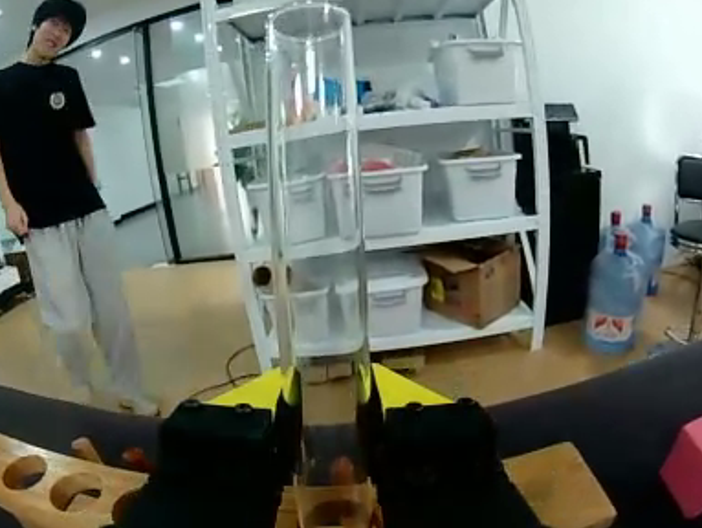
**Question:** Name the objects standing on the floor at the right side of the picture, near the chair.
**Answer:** large blue water bottles

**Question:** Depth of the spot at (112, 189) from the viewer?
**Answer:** ~337.5 centimeters

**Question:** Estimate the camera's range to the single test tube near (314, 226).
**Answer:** ~9.3 centimeters

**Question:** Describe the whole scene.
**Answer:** A gripper with yellow-tipped jaws holds a clear glass tube upright above a dark surface, with wooden pieces and a pink object nearby. Behind it, a white shelving unit holds plastic bins and a cardboard box, with large water bottles to its right. A person in a black T-shirt and light grey trousers stands on the left.

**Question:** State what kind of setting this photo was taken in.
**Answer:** an indoor room, like an office or lab

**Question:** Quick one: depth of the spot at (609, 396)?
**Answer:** ~21.7 centimeters

